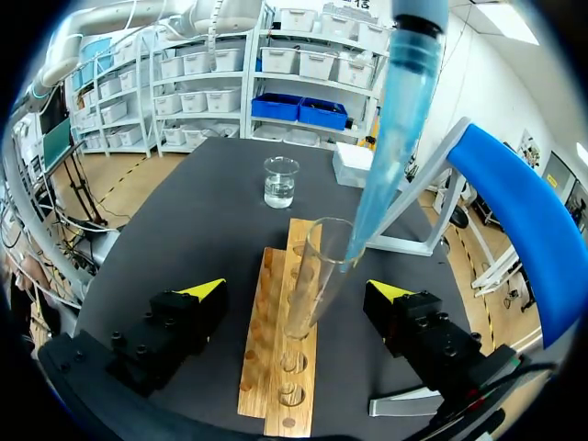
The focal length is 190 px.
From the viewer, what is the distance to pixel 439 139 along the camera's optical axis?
195.6 centimetres

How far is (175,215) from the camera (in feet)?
1.071

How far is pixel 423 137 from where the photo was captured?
6.522 ft

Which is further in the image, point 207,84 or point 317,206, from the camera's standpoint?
point 207,84

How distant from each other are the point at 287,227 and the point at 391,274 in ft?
0.675

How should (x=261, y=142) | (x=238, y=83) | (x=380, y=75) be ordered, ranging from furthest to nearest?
(x=238, y=83) > (x=380, y=75) > (x=261, y=142)

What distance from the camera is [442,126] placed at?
5.991ft

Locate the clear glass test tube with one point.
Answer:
[317, 275]

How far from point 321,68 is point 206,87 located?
57.93 inches

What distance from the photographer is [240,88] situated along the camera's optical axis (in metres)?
1.571

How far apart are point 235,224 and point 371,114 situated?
2079mm

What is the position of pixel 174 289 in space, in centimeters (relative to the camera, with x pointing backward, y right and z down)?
(-22.4, -17.9, 11.0)

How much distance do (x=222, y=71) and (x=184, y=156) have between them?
1.102 meters

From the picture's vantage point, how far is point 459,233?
5.459 ft

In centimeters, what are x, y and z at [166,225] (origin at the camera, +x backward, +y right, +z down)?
(-30.5, -24.7, 2.1)

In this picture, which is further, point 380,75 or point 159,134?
point 159,134

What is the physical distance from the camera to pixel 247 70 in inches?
51.07

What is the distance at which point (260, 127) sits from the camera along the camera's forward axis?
191.8 cm
